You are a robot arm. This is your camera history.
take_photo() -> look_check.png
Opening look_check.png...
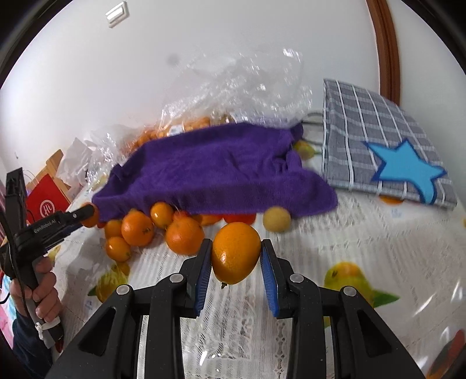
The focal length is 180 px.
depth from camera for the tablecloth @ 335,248 14.8 cm.
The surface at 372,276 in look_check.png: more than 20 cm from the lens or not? No.
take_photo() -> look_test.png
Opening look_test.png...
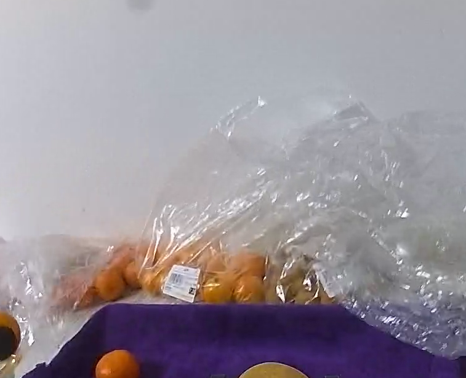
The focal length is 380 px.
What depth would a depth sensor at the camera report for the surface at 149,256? 46.8 cm.
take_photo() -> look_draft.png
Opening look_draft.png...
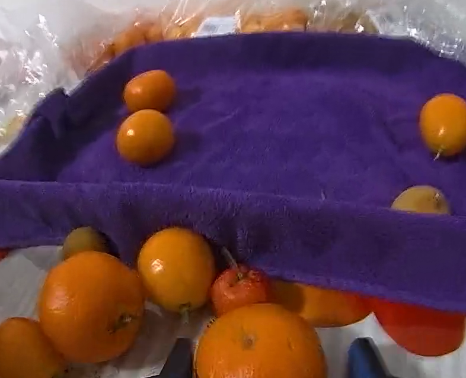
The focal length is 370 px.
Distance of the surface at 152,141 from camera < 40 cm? Yes.
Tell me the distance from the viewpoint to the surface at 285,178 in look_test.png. 41.1 cm.
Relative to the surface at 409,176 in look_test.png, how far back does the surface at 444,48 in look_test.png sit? 14.2 cm.
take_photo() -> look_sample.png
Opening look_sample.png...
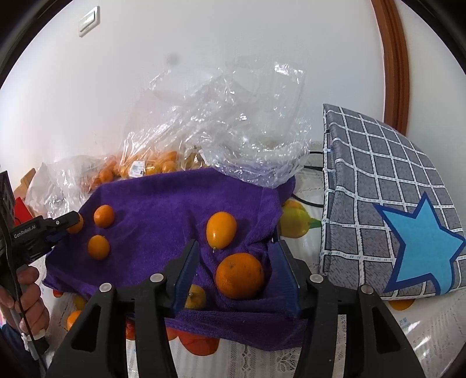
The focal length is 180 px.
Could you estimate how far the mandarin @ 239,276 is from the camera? 13.0 cm.
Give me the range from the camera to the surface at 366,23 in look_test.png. 38.6 cm.
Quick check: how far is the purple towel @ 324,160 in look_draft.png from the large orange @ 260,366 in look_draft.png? 12.7 cm.
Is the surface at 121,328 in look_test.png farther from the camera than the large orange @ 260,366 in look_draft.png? Yes.
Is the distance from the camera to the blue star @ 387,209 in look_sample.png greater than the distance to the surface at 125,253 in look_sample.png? No.
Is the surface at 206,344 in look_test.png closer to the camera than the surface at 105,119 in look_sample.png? Yes.
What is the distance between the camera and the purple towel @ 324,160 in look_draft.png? 19.1 cm.
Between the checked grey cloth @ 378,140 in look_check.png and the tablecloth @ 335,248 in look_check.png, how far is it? 22.3 cm.
